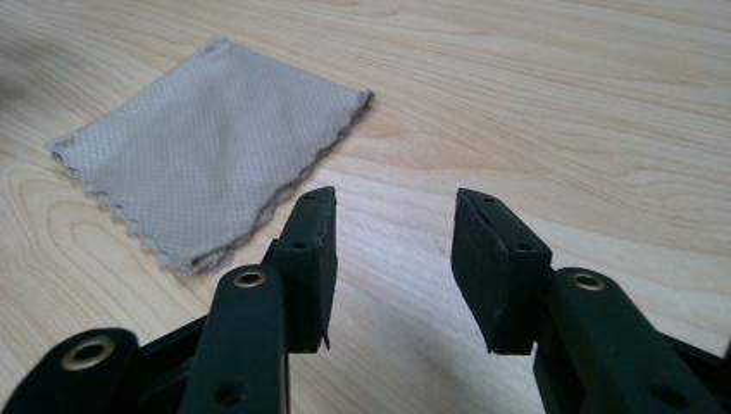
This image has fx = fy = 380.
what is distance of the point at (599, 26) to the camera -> approx. 0.224 m
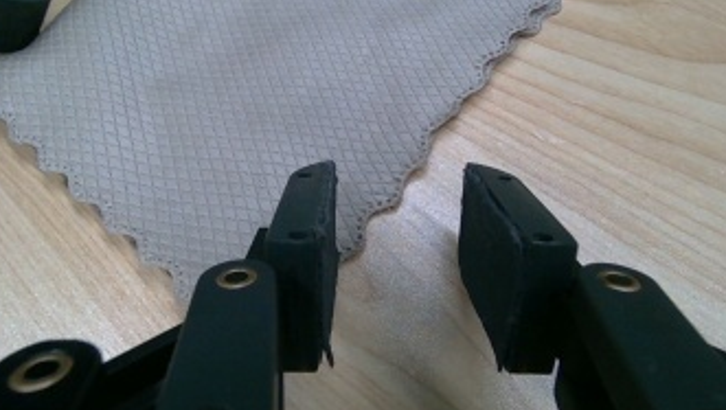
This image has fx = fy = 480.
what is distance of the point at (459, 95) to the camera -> approx. 0.132 m
